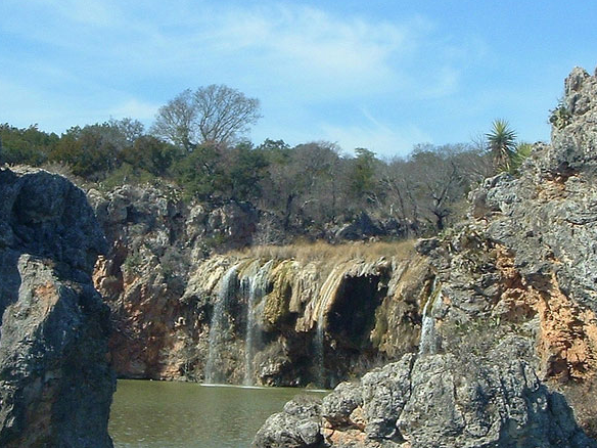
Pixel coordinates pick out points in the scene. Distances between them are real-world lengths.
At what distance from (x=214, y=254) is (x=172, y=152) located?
40.7 ft

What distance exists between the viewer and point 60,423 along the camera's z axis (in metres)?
15.2

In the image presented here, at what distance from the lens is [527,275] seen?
72.2 feet

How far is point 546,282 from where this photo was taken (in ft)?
71.8

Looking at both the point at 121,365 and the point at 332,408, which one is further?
the point at 121,365

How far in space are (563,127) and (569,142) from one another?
109cm

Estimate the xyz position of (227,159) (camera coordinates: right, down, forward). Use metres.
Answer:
(-3.87, -3.53, 60.16)

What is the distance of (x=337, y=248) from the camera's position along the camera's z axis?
46.3m

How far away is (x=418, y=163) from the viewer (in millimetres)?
66018

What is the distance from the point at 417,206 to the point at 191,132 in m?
22.2

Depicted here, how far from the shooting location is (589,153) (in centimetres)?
2133

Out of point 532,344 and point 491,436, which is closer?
point 491,436

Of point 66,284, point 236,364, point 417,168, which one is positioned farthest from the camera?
point 417,168

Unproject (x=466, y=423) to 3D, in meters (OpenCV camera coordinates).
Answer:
(2.73, 3.25, 18.07)

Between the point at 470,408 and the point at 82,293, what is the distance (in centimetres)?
660

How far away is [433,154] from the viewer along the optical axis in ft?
219

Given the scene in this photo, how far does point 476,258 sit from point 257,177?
1334 inches

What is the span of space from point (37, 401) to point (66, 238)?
118 inches

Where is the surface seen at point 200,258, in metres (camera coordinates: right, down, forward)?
(-4.53, 1.59, 51.14)

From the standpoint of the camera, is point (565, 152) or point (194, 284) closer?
point (565, 152)

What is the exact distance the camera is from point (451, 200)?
57.9 m

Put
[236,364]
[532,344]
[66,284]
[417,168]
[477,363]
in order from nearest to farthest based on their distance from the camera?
1. [66,284]
2. [477,363]
3. [532,344]
4. [236,364]
5. [417,168]

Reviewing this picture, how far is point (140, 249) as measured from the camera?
5061 centimetres
